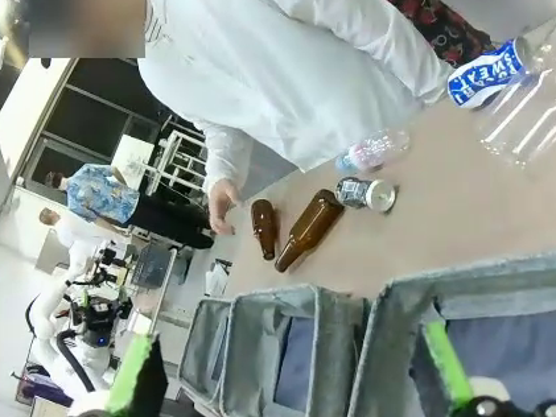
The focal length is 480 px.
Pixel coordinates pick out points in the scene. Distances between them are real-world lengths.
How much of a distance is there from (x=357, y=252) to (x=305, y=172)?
34.2 centimetres

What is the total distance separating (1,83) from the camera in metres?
4.493

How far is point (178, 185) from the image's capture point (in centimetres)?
452.3

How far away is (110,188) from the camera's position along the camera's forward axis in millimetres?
3916

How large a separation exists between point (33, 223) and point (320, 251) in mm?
5126

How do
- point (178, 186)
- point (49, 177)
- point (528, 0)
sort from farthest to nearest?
1. point (49, 177)
2. point (178, 186)
3. point (528, 0)

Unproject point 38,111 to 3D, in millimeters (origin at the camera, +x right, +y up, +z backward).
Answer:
(-2746, 1109, -4934)

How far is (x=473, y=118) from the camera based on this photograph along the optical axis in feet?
1.998

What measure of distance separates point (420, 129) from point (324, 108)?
25.4 cm

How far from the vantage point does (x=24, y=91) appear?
16.020 ft

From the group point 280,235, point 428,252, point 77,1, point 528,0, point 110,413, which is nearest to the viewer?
point 110,413

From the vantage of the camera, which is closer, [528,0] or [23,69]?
[528,0]

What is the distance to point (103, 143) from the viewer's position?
17.848ft

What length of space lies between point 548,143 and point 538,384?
263 mm

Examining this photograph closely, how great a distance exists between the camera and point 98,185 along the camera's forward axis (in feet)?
12.710

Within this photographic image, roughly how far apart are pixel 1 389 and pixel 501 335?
5549 millimetres

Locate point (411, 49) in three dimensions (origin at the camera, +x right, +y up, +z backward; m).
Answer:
(0.257, 0.306, -0.861)

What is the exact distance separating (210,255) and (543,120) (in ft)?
13.033

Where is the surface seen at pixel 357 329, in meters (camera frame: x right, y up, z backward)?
(0.106, -0.161, -0.618)

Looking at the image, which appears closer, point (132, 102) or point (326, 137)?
point (326, 137)

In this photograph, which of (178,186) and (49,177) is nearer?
(178,186)

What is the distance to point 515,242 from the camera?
18.69 inches

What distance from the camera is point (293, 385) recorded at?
76.2 centimetres
